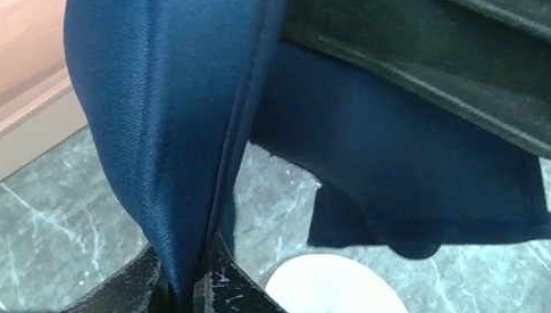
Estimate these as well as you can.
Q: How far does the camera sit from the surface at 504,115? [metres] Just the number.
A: 0.118
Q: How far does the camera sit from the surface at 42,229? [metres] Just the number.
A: 0.479
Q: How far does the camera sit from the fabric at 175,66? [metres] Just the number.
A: 0.100
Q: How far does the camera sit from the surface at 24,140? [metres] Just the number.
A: 0.473
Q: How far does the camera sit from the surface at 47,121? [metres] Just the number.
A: 0.484
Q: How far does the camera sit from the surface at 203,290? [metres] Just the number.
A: 0.088
